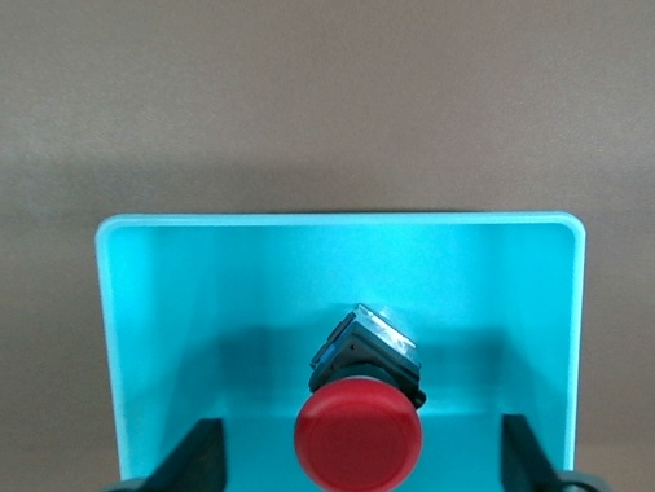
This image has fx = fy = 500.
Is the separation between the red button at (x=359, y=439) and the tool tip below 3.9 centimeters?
yep
